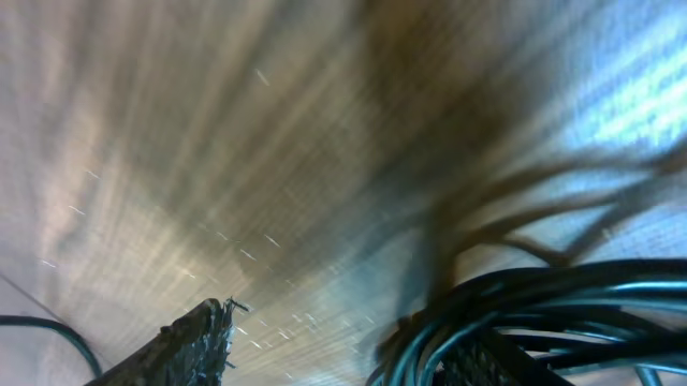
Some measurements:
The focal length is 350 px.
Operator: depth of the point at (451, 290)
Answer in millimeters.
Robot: 97
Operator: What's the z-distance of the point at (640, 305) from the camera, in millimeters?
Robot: 79
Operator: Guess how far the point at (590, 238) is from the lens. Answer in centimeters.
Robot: 7.6
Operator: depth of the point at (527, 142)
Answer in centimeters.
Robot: 6.6
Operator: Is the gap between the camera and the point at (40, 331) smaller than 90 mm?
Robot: No.
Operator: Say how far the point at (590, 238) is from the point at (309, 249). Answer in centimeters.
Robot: 6.9
